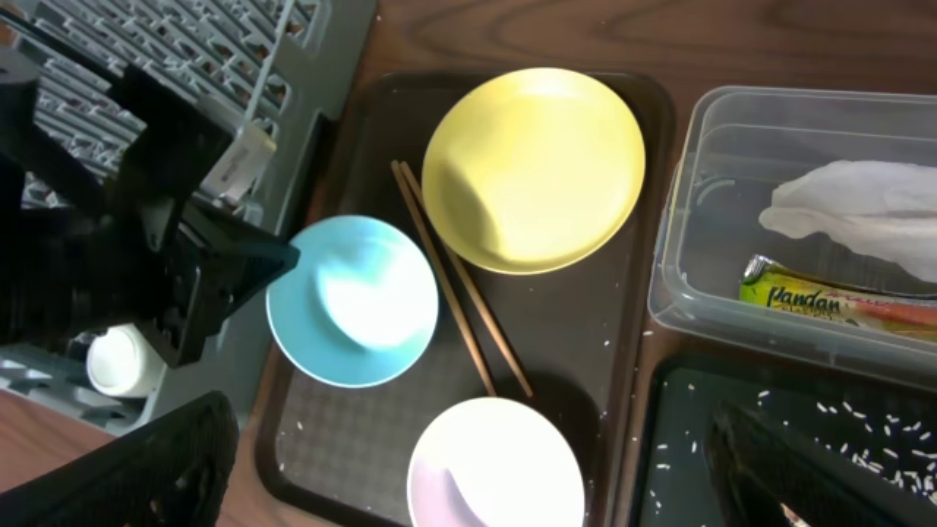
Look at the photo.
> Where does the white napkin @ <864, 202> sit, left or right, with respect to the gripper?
right
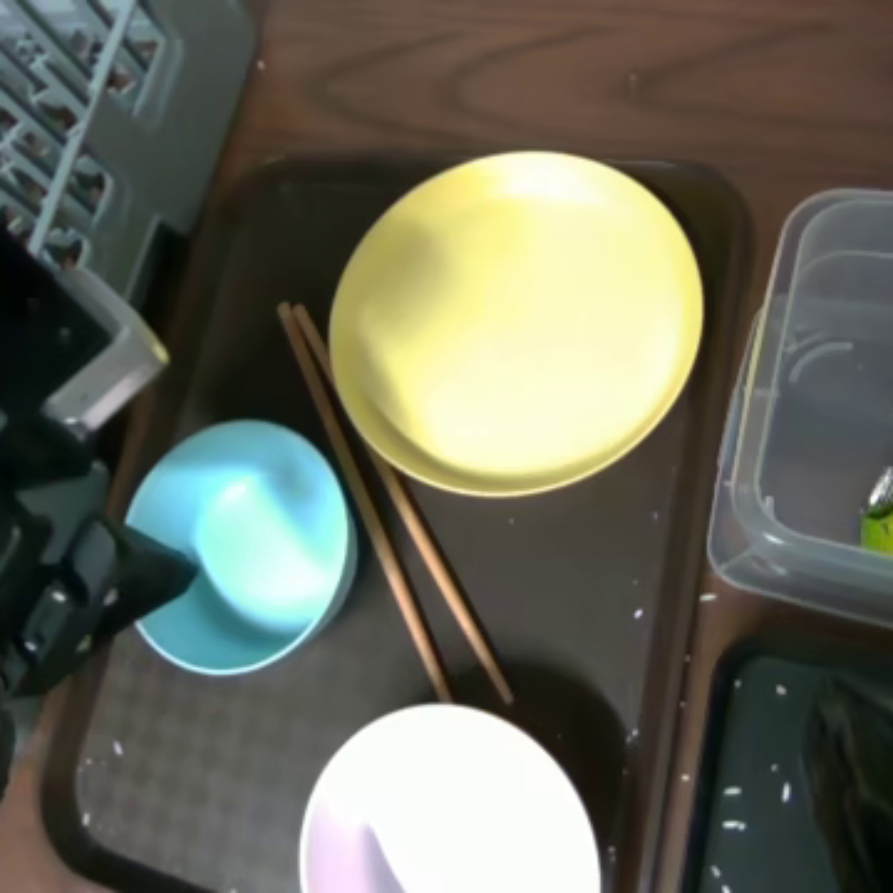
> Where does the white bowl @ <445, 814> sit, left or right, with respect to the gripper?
right
